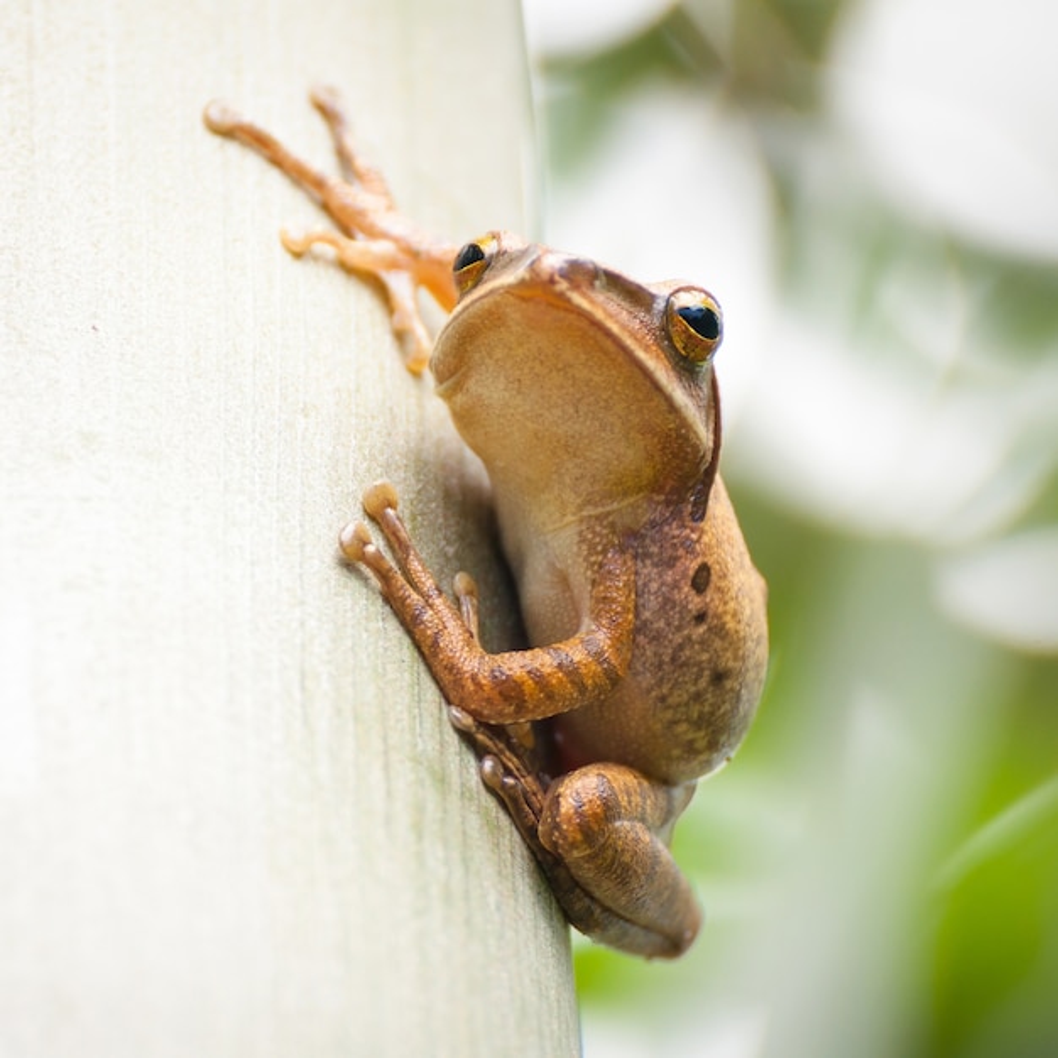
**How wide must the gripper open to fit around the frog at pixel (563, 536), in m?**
Something like 0.022 metres.

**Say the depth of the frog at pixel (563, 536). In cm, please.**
Somewhere near 12.0 centimetres.

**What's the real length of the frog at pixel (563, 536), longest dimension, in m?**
I'd say 0.058 metres.

